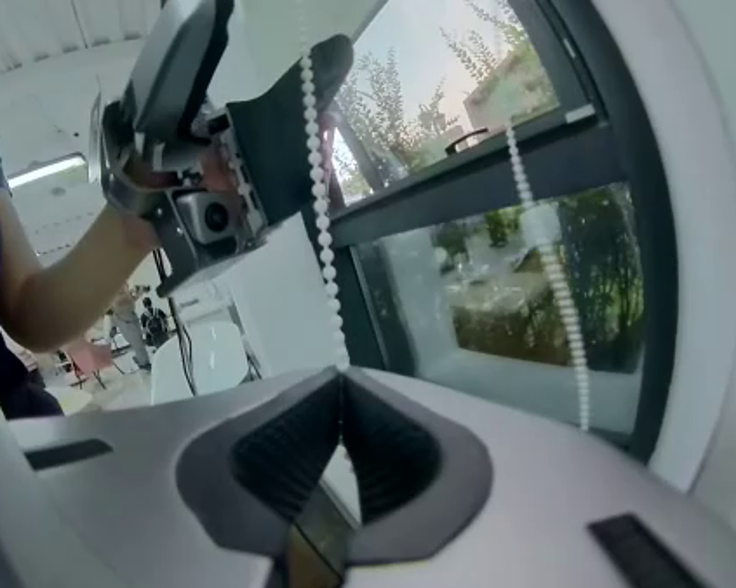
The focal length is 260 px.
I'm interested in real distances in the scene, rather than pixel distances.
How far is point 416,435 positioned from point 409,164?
2.451 feet

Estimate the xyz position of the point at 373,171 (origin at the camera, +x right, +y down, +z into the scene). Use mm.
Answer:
(21, -401, 798)

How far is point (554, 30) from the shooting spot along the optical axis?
0.526ft

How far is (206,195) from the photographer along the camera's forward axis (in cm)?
12.4

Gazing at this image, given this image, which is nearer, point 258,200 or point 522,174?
point 258,200

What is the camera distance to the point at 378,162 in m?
0.771

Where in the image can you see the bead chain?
[315,173]

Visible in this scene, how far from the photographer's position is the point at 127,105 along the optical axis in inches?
3.28

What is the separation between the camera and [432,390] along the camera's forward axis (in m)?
0.095

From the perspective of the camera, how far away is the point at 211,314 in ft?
7.287

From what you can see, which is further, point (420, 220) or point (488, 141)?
point (420, 220)

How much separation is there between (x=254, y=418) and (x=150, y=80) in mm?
150

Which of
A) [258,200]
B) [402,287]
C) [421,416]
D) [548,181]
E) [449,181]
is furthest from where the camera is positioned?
[402,287]

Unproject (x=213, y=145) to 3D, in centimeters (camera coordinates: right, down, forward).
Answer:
(-9.3, -8.6, 12.4)

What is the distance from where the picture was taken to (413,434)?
0.256ft

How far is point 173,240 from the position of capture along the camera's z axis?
126 millimetres

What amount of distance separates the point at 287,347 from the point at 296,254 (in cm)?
27.8

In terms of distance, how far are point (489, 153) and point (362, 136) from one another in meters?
0.585
